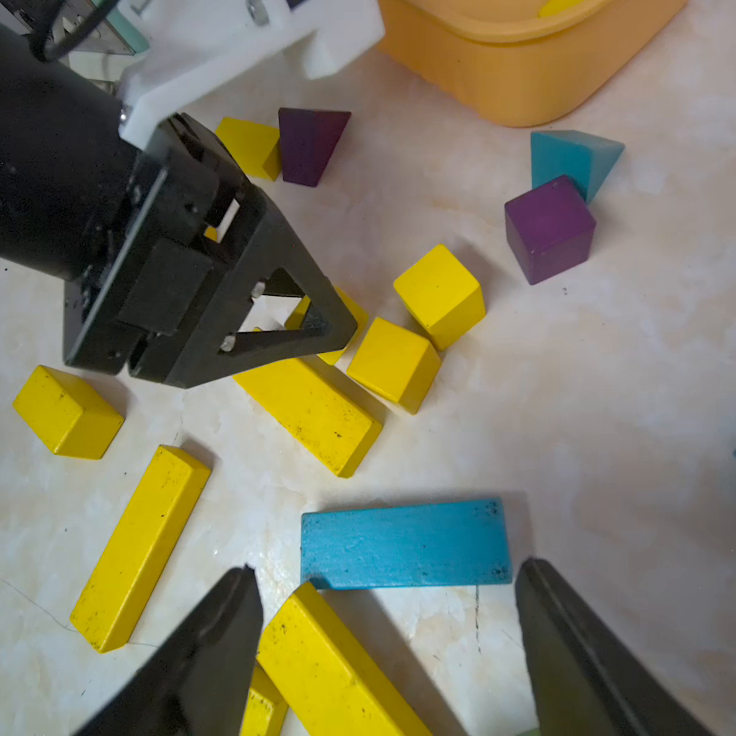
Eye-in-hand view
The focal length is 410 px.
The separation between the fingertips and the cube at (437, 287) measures 12.4 cm.
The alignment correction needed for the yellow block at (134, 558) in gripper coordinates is 13.0 cm left and 9.3 cm down.
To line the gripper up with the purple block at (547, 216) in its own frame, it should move 6.9 cm right and 5.7 cm up.
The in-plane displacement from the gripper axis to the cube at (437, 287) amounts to 2.1 cm right and 2.9 cm up.
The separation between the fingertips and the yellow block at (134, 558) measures 18.0 cm.
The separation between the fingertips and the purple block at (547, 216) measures 15.6 cm.
